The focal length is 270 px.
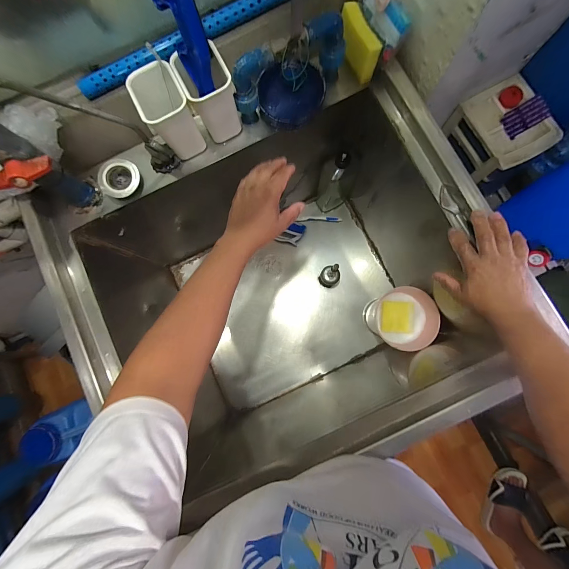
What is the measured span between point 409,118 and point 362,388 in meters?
0.715

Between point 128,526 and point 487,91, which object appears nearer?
point 128,526

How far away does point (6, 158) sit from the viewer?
38.8 cm

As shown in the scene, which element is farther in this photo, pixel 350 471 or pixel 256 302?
pixel 256 302

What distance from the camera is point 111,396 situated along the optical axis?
28.4 cm

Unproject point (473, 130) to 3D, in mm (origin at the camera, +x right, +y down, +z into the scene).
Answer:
(400, -327, 573)

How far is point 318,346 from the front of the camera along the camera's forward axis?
85.0 cm

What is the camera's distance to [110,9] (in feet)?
1.301

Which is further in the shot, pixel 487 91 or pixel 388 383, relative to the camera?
pixel 388 383

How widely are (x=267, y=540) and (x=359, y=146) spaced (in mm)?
734

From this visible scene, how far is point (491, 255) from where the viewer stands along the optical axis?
1.337 feet

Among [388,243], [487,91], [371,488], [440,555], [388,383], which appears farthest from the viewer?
[388,243]

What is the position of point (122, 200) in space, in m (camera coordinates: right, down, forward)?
(-0.305, -0.158, 0.513)

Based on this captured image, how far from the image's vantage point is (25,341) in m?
1.358

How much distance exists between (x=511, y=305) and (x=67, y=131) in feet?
2.459

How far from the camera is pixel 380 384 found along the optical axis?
846mm

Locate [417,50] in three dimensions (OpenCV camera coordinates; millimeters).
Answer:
(227, -399, 460)

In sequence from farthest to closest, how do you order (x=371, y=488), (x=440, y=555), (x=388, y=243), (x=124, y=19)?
(x=388, y=243)
(x=124, y=19)
(x=371, y=488)
(x=440, y=555)

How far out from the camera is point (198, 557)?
0.680 feet

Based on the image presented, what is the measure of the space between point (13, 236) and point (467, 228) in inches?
40.69

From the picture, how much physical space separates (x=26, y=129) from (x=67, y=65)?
0.417 ft

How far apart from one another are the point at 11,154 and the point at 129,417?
0.419 metres

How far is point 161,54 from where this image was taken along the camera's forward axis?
42.7cm
